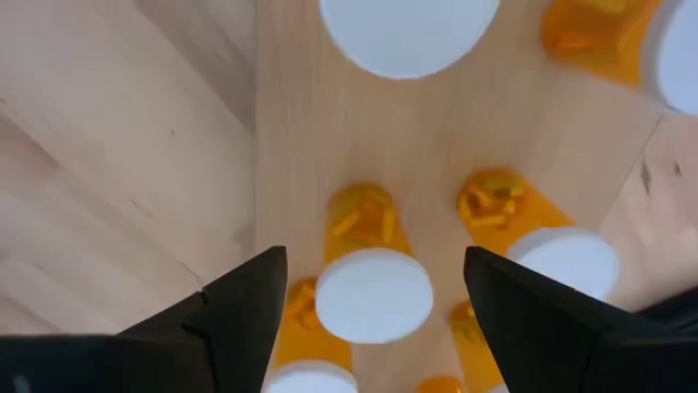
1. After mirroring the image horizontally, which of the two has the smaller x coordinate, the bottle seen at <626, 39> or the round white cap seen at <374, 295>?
the bottle
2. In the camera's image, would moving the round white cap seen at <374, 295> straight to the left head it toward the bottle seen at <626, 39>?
no
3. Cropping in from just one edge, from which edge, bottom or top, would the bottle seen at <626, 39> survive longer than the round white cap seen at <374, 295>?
bottom
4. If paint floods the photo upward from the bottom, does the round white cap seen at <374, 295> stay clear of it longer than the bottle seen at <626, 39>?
no
